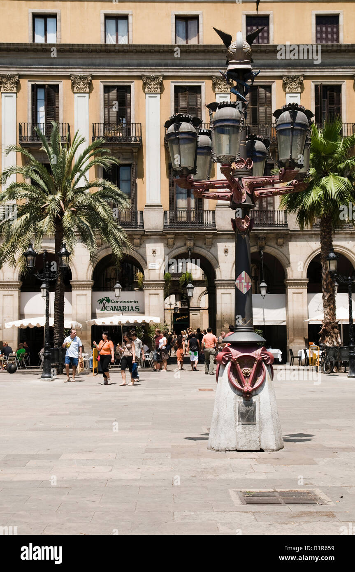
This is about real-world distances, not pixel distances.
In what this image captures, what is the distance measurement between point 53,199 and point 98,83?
11466 mm

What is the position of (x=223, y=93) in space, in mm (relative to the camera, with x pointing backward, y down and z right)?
(-35469, -10027, 2397)

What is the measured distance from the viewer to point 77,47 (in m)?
34.5

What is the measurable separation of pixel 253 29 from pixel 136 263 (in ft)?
45.3

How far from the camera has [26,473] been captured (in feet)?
25.5

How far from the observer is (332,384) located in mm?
21266

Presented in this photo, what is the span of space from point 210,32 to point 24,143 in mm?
11211

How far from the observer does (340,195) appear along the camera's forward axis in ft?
83.0

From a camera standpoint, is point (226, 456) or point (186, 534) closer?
point (186, 534)

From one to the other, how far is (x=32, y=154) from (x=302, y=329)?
53.3 feet

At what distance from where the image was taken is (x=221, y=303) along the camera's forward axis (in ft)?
112

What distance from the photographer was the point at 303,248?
115 feet

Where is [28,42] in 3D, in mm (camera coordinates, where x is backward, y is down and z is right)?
(-34500, -12314, -7536)

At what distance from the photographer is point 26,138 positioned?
111ft

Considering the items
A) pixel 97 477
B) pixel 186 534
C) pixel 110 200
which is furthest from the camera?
pixel 110 200

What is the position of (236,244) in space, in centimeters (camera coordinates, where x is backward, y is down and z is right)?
(-953, -58, 83)

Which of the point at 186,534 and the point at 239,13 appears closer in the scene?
the point at 186,534

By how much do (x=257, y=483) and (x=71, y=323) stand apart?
24704 millimetres

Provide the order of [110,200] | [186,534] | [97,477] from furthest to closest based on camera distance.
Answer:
[110,200], [97,477], [186,534]

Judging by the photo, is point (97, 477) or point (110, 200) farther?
point (110, 200)

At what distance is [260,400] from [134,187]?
2676cm

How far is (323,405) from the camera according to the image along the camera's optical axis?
1480 cm

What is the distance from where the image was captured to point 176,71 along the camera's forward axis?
1385 inches
